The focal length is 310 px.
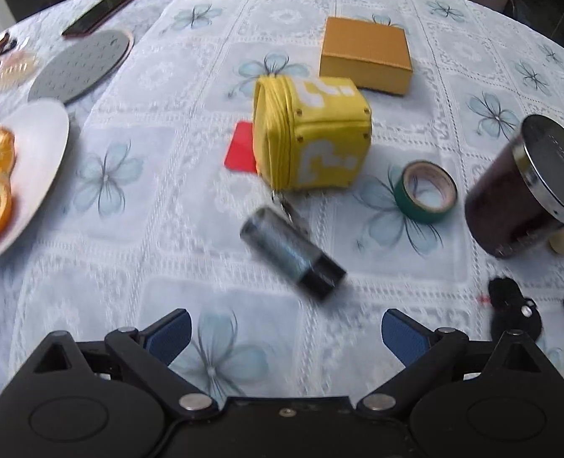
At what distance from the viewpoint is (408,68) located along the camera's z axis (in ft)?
0.80

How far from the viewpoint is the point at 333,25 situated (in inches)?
10.74

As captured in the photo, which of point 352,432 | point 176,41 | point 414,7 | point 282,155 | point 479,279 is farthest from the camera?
point 414,7

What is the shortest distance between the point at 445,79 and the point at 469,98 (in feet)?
0.12

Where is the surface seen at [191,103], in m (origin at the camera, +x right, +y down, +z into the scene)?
(-0.086, -0.120, 0.274)

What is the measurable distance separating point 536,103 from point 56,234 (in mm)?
571

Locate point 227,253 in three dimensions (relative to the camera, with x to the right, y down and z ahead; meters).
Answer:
(-0.038, 0.017, 0.216)

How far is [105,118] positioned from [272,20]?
0.23 metres

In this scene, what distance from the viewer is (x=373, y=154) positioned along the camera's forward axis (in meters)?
0.25

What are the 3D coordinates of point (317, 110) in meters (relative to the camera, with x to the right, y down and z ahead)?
(0.020, -0.070, 0.175)

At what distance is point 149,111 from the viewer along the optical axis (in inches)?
10.76

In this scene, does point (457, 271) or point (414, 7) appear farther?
point (414, 7)

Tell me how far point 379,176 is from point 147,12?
43.0 centimetres

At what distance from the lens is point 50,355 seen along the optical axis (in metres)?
0.07

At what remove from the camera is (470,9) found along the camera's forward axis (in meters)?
0.39

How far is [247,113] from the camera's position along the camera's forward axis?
267 mm

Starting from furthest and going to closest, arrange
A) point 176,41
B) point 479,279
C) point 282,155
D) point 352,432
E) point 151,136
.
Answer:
point 176,41 → point 151,136 → point 479,279 → point 282,155 → point 352,432

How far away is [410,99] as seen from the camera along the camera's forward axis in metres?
0.28

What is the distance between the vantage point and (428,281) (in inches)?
8.12

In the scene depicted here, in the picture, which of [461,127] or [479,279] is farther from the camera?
[461,127]

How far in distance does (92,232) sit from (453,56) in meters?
0.45

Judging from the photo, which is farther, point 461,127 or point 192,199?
point 461,127

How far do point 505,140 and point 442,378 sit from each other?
1.000 ft
